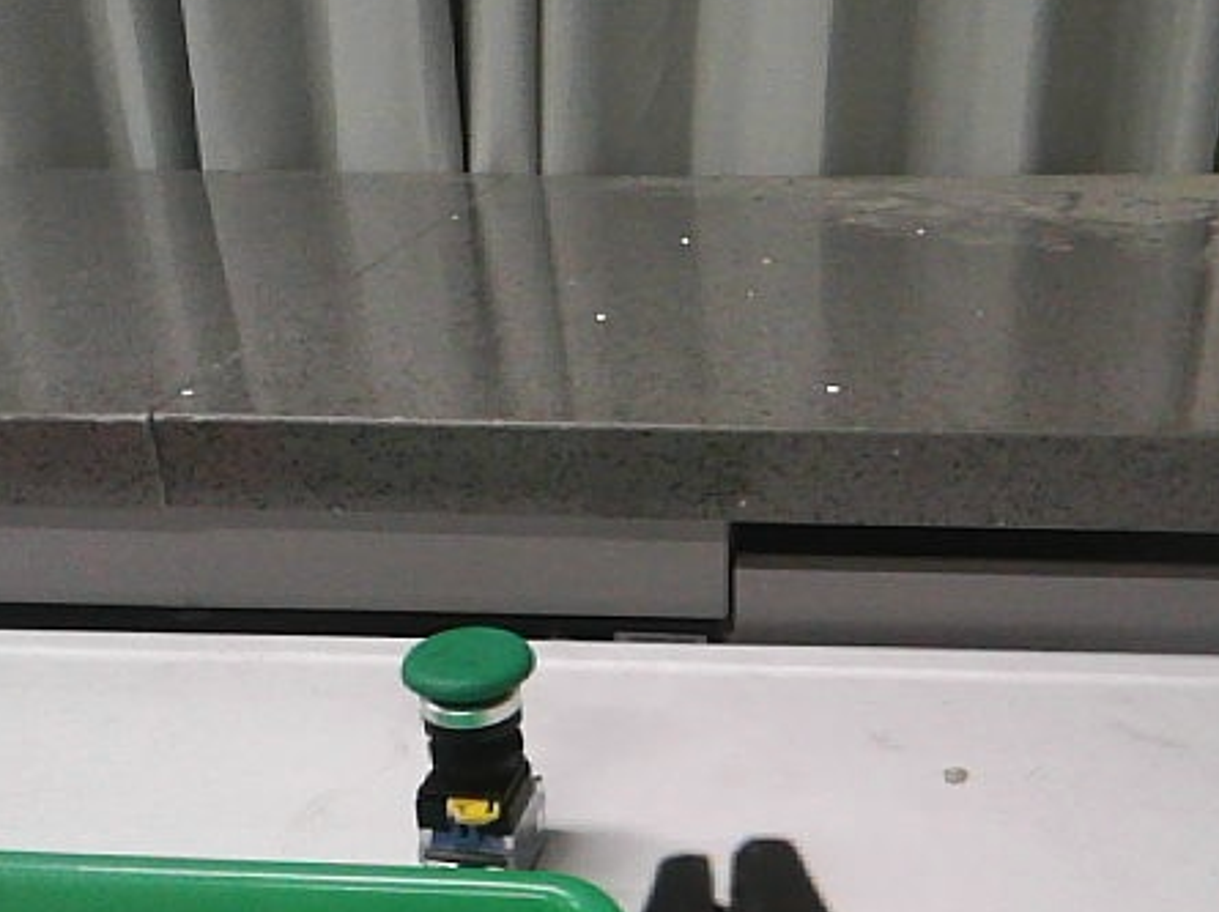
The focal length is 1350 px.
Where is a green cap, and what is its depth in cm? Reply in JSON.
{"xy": [464, 666], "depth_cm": 38.7}
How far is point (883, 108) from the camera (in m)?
0.96
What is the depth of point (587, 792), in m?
0.46
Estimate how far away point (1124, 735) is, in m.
0.49
